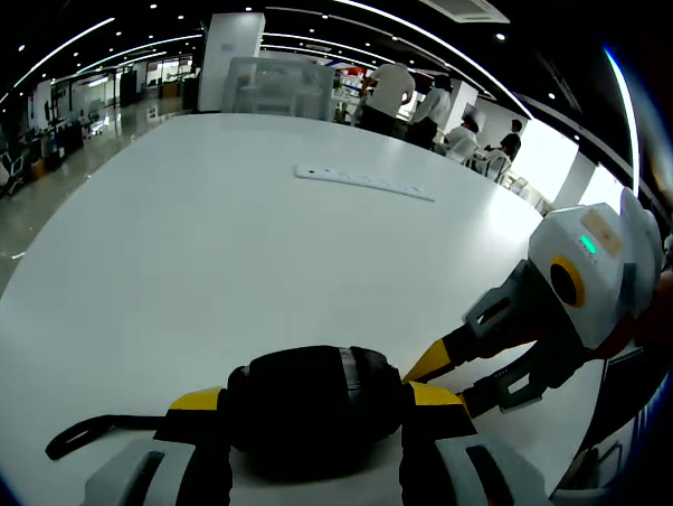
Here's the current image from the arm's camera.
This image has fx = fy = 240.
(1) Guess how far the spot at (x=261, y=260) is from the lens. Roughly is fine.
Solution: 22cm
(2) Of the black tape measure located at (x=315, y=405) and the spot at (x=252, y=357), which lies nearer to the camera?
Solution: The black tape measure located at (x=315, y=405)
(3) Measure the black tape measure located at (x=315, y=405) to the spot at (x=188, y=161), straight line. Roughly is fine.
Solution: 44cm
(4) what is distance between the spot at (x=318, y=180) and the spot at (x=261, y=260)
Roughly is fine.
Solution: 20cm
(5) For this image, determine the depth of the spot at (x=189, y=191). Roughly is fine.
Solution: 28cm
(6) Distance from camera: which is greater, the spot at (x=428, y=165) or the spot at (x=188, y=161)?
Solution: The spot at (x=428, y=165)
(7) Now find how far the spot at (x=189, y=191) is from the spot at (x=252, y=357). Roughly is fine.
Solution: 25cm
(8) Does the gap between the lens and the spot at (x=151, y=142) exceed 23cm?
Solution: Yes
